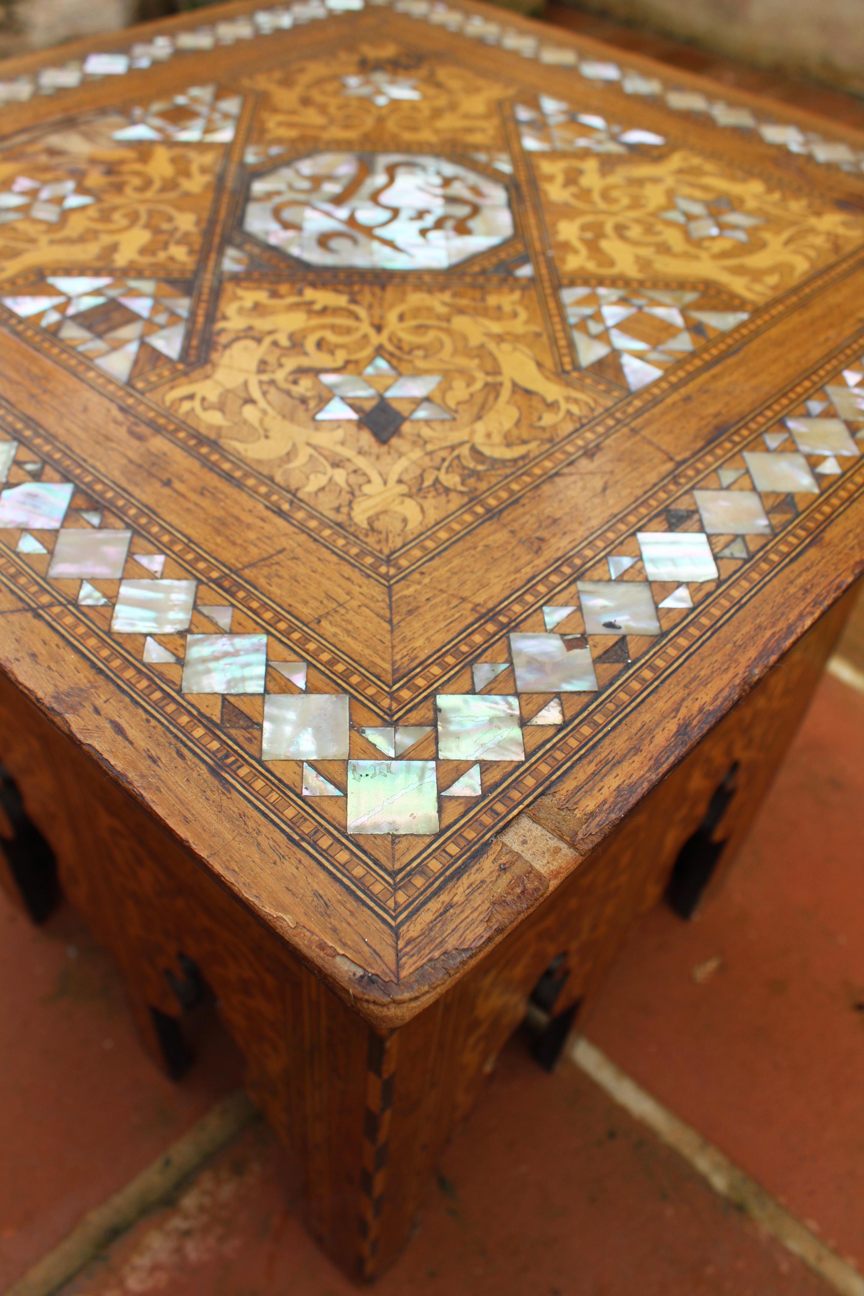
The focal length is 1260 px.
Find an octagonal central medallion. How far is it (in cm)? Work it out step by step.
Pixel: (378, 210)
Endpoints: (246, 207), (510, 215)
Size in pixels = √((510 - 246)² + (215 - 207)²) = 264 px
Physical size ≈ 11.5 cm
Distance from the camera = focal length × physical size / size in pixels = 1260 × 11.5 / 264 = 54.9 cm
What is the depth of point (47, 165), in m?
0.56
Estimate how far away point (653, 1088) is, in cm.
55.5
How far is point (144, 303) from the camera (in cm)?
48.9
